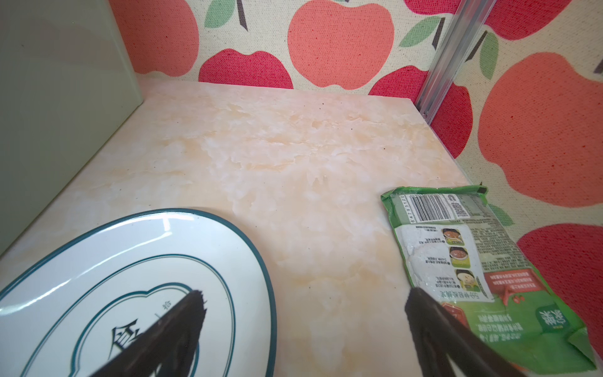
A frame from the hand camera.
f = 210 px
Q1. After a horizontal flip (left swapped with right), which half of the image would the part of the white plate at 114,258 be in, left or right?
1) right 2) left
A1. 1

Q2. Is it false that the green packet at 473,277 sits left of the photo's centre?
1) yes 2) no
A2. 1

